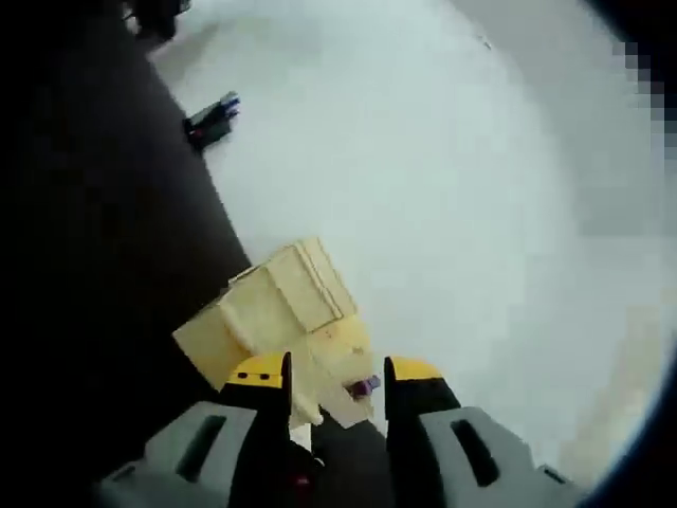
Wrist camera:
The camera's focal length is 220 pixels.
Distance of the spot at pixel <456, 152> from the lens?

59.2 cm

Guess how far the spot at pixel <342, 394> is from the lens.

31.7 cm

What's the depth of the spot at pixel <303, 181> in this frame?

51.1 cm

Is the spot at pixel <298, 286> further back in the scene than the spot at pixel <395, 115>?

No

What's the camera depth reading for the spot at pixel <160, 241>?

17.4 cm

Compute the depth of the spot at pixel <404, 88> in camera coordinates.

56.4 cm

